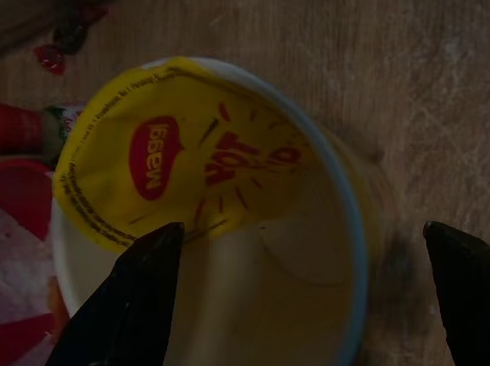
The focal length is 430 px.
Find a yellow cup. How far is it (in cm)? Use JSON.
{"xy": [225, 248], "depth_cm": 18.8}
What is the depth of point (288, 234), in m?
0.201
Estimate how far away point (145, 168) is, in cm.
13.2
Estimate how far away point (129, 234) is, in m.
0.142
